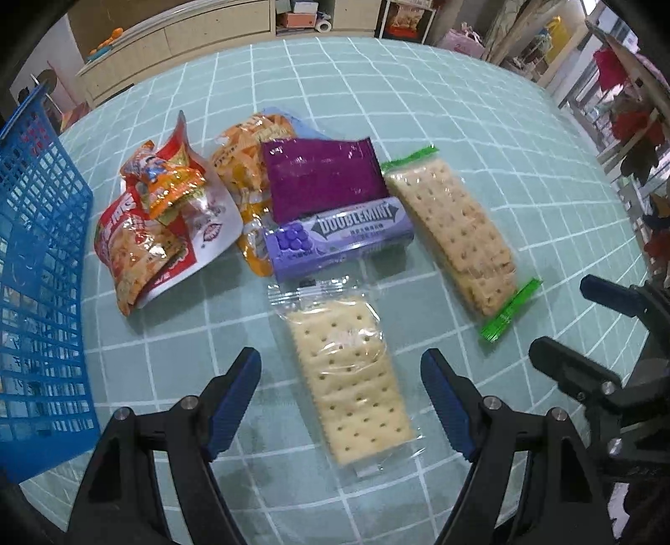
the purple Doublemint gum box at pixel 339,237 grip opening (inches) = 1.1
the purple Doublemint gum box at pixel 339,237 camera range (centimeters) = 12.6
